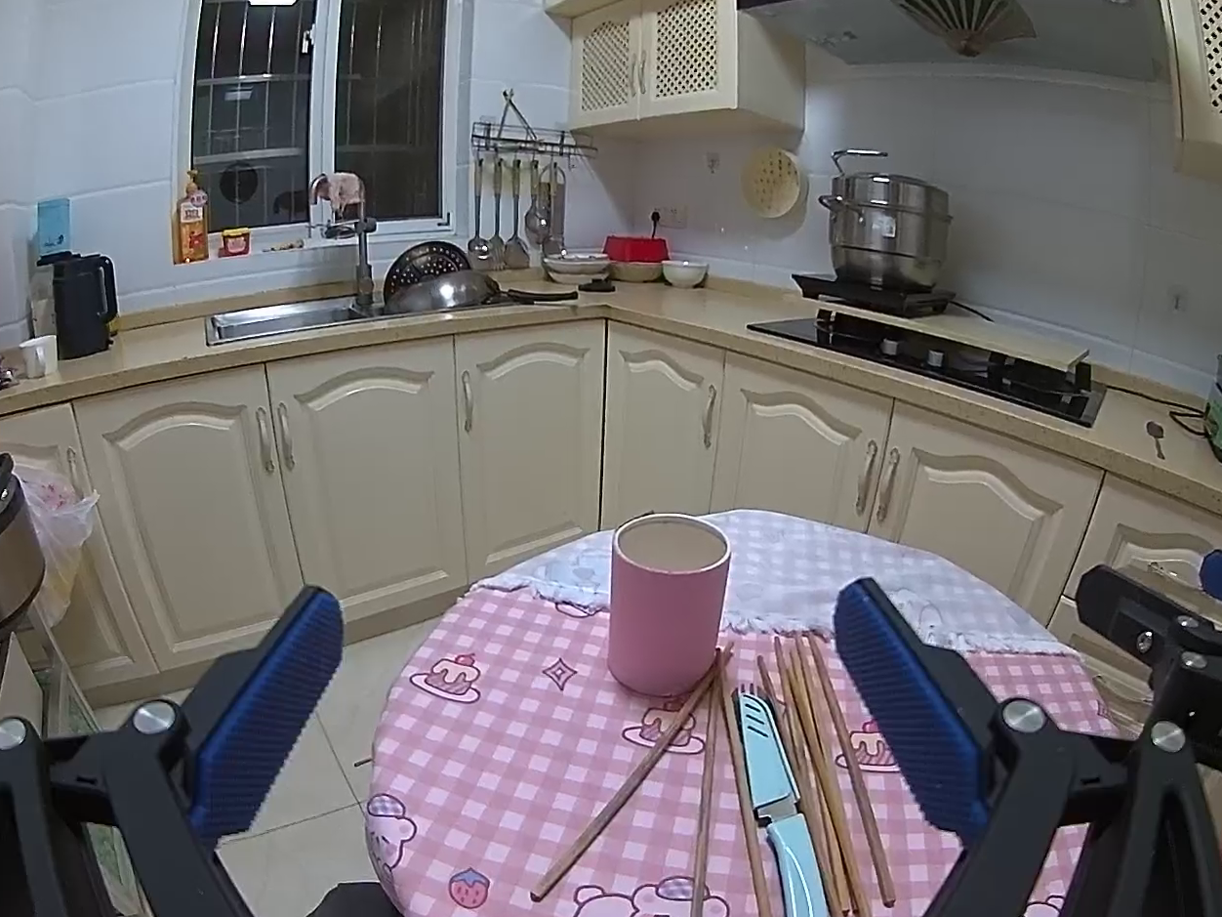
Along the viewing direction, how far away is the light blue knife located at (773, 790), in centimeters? 29.8 cm
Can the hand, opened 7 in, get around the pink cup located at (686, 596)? yes
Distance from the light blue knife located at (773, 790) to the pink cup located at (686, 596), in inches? 5.4 in
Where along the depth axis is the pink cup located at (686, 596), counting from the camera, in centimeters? 36.6 cm
